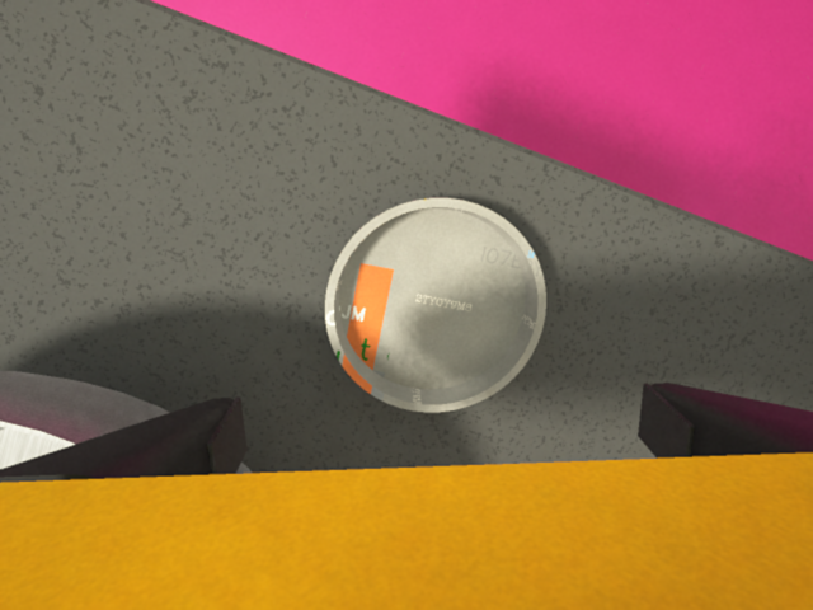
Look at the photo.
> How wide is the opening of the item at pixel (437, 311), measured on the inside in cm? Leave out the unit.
7.3
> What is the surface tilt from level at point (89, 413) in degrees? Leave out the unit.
80
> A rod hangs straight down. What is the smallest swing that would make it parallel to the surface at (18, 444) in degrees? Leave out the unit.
90
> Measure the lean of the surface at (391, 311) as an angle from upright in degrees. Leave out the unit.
90
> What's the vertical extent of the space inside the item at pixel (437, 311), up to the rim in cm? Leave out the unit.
1.1
